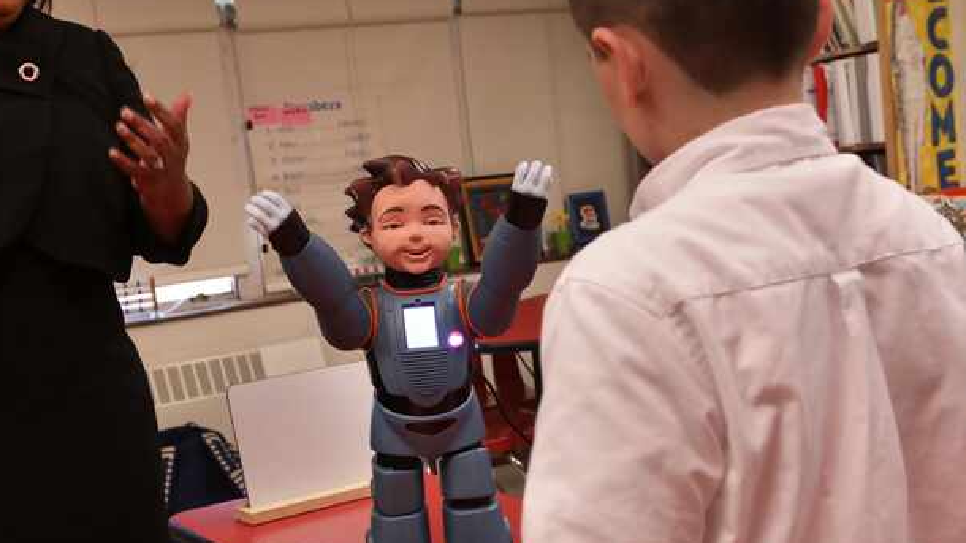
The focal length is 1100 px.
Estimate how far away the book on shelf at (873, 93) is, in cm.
417.6
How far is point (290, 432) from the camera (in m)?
1.730
